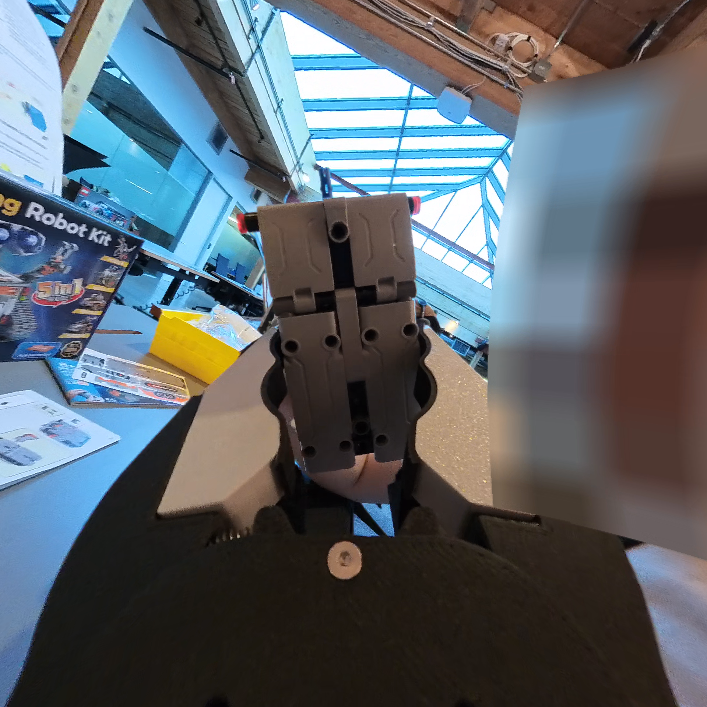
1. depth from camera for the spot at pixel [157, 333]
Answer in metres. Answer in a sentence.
Seen from the camera, the spot at pixel [157, 333] lies at a depth of 0.645 m.
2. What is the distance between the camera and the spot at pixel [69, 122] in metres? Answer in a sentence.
The camera is separated from the spot at pixel [69, 122] by 2.321 m.
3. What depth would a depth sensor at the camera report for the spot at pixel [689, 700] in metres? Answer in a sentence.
The spot at pixel [689, 700] appears at a camera distance of 0.156 m.
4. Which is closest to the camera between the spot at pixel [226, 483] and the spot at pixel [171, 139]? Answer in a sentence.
Comparing the spot at pixel [226, 483] with the spot at pixel [171, 139], the nearer to the camera is the spot at pixel [226, 483].
